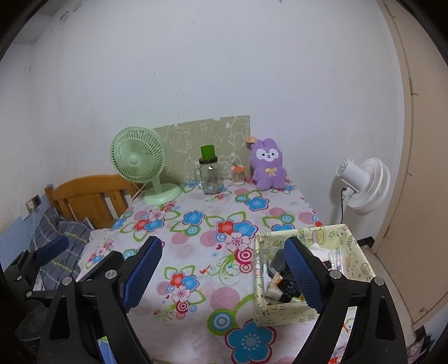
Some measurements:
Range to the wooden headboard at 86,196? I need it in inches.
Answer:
32.3 inches, roughly.
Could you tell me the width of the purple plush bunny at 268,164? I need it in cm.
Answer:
I'd put it at 12.6 centimetres.
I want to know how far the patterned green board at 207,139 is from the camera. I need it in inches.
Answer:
Somewhere near 28.5 inches.
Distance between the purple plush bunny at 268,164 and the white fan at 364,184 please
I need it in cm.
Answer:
~46.7 centimetres
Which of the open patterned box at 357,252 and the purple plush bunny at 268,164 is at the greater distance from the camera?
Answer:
The more distant is the purple plush bunny.
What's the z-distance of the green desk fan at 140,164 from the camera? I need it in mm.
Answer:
Roughly 535 millimetres.
